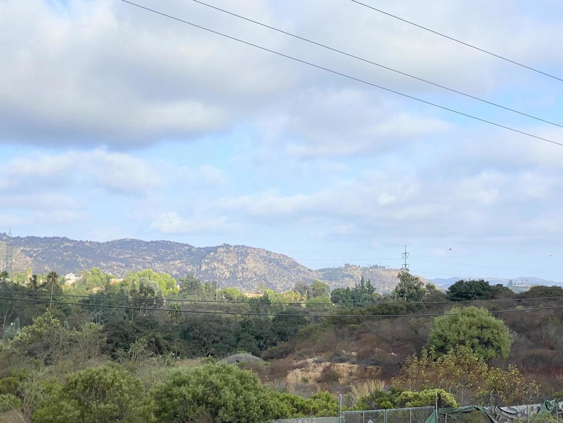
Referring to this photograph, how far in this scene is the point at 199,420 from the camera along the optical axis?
58.3ft

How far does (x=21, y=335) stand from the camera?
4606 centimetres

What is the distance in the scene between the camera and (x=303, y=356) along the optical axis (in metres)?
47.8

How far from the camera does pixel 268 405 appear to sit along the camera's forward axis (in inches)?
749

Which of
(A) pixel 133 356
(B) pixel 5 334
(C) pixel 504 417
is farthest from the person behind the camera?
(B) pixel 5 334

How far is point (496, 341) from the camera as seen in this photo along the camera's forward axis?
37.6m

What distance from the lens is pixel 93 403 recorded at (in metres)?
15.8

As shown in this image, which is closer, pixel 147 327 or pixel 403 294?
pixel 147 327

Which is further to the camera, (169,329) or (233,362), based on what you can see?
(169,329)

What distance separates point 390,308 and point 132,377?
45394 millimetres

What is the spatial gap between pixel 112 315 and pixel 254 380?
61259 mm

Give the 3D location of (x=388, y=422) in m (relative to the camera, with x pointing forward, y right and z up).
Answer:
(19.83, 3.44, -6.74)

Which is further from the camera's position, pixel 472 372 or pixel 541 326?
pixel 541 326

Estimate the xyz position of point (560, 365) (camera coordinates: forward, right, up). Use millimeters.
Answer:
(37188, 16770, -9236)

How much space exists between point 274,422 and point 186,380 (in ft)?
10.6

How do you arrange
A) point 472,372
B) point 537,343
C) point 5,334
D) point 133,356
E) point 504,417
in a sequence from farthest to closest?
point 5,334, point 537,343, point 133,356, point 472,372, point 504,417

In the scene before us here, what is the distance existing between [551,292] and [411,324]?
802 inches

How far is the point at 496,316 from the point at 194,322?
3021 cm

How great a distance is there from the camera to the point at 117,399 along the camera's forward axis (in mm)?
16125

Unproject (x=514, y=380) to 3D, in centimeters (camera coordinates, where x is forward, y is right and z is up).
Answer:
(2867, 1081, -781)

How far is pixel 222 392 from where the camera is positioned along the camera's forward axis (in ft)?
58.7

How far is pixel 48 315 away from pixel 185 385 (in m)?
33.1

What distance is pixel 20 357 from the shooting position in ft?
116
